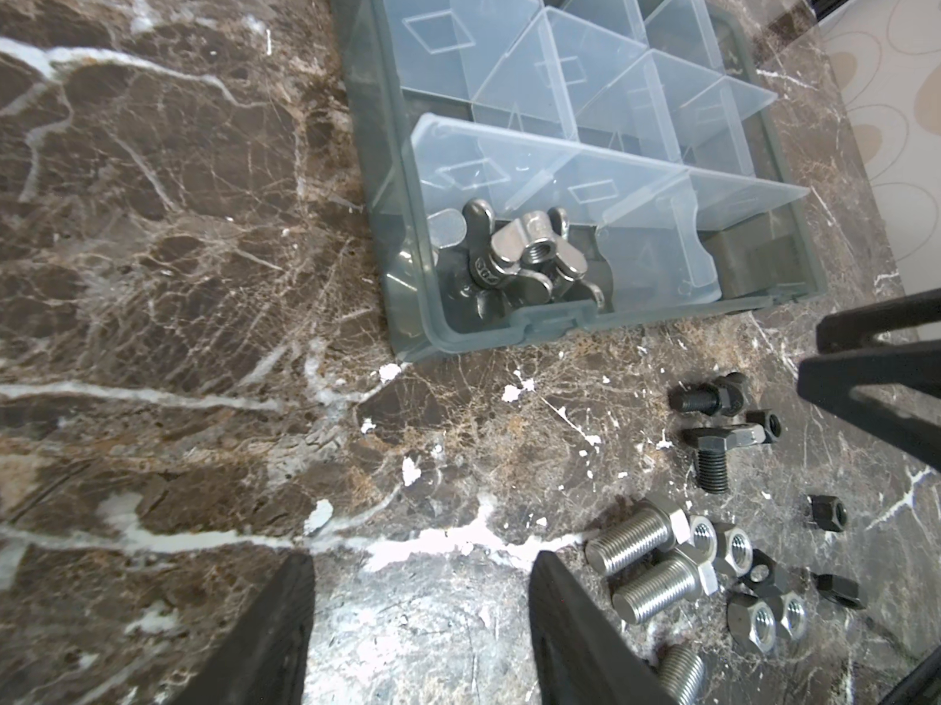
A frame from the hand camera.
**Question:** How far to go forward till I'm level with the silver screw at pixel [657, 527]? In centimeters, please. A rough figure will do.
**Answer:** 7

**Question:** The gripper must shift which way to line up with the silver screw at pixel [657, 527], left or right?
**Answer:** right

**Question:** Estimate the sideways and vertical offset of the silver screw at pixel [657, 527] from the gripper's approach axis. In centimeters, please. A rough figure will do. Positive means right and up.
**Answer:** 12, -7

